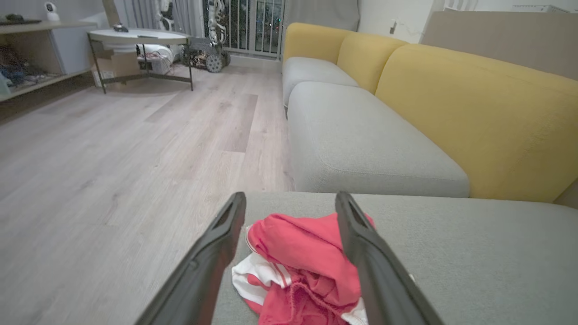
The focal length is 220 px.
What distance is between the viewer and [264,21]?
342.0cm

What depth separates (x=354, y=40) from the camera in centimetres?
214.2

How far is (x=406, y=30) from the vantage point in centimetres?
183.6

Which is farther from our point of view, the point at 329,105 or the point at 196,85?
the point at 196,85

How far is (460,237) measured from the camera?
0.489m

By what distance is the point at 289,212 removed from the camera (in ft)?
1.608

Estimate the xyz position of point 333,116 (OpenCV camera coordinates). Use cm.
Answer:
(20.6, -21.6, 104.1)

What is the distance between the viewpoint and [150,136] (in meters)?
1.407

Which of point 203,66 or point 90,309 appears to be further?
point 203,66

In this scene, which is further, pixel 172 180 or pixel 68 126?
pixel 68 126

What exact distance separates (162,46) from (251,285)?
3306 mm

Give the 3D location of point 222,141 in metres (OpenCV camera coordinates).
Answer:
(-0.423, -0.136, 1.456)

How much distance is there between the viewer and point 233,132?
1576 millimetres

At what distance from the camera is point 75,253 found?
28.32 inches

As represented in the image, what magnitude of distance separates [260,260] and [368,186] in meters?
0.465

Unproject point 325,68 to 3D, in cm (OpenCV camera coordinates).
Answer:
(33.4, -86.3, 205.3)

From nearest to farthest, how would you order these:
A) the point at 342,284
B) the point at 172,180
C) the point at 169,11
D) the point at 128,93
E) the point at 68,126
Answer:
the point at 342,284
the point at 172,180
the point at 68,126
the point at 128,93
the point at 169,11

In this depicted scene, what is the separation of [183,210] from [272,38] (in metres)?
3.375

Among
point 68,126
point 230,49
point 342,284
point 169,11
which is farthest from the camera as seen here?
point 230,49

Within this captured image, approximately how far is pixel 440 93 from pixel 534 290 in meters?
0.836

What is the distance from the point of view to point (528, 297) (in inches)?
14.98

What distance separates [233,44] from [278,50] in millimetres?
736

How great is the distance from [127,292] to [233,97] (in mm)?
1872
